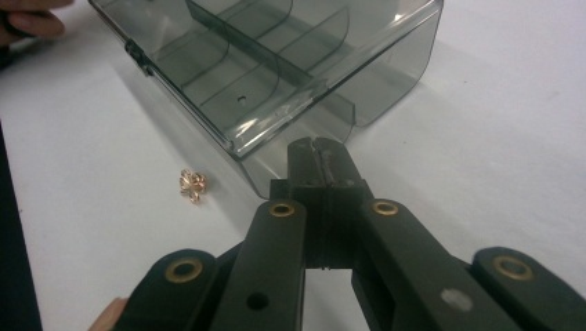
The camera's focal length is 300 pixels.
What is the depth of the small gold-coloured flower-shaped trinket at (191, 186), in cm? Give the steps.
Physical span ~ 1.4 cm
Opposite edges: (189, 197), (195, 172)
Apparent span = sqrt((195 - 189)**2 + (197 - 172)**2) = 26 px
Distance = focal length * physical span / apparent span = 300 * 1.4 / 26 = 16.2 cm
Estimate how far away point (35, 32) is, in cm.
26.5
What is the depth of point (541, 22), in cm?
18.6
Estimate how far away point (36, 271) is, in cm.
15.2
